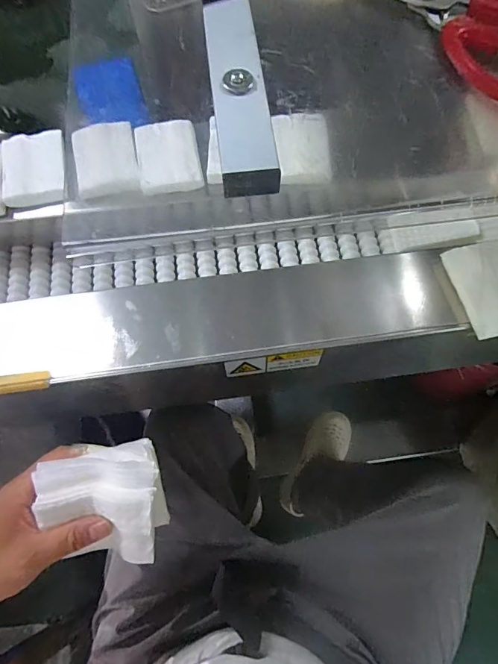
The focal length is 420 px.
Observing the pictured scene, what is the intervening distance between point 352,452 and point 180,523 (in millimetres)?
794

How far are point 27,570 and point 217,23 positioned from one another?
1.370ft

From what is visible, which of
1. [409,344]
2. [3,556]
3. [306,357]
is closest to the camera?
[3,556]

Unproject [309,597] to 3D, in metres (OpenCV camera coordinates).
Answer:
(0.076, 0.333, 0.520)

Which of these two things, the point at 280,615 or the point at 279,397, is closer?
the point at 280,615

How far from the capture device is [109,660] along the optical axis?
0.488 meters

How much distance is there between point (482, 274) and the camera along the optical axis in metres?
0.420

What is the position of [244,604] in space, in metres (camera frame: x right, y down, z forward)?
(-0.006, 0.325, 0.495)

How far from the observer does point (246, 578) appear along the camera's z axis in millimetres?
511

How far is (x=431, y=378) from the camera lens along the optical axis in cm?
116.9

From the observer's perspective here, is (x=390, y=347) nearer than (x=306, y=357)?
No

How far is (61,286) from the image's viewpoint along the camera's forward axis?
1.730 feet

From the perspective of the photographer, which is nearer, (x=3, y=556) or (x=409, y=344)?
(x=3, y=556)

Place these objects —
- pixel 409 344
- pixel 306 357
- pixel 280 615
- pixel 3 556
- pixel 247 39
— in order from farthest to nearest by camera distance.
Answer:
1. pixel 409 344
2. pixel 280 615
3. pixel 306 357
4. pixel 3 556
5. pixel 247 39

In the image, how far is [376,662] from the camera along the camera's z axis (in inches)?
19.16

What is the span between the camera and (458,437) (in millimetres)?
1134

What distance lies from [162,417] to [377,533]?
33.9cm

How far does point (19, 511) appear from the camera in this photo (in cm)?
34.7

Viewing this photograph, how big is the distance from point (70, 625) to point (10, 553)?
66.8 cm

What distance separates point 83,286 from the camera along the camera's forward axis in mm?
534

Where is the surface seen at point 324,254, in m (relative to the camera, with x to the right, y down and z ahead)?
(0.100, -0.102, 0.546)

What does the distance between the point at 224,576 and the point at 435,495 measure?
12.82 inches
